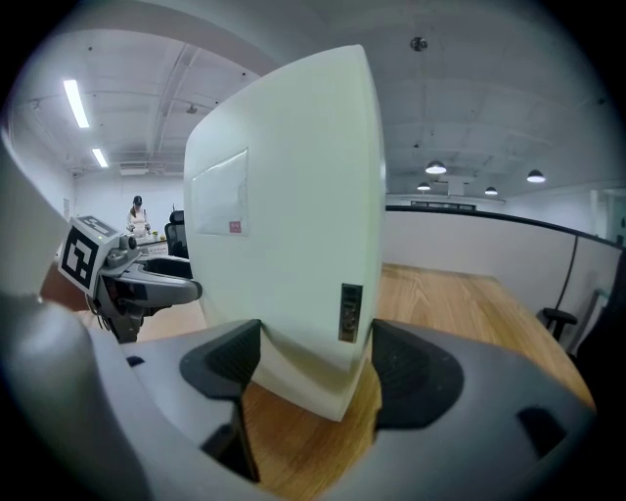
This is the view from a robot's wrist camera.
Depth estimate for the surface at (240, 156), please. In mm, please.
Seen from the camera, the surface at (240, 156) lies at a depth of 80 mm.
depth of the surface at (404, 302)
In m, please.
The range from the camera to the surface at (404, 302) is 0.325 m.
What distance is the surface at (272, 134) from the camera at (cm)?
The surface at (272, 134) appears at a camera distance of 6.7 cm.
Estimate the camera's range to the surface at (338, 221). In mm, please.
From the viewpoint of this photo, the surface at (338, 221) is 60 mm away.
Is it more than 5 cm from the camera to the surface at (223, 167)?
yep
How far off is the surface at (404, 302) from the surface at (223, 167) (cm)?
Straight-line distance, the surface at (223, 167) to the surface at (404, 302): 42.6 cm.
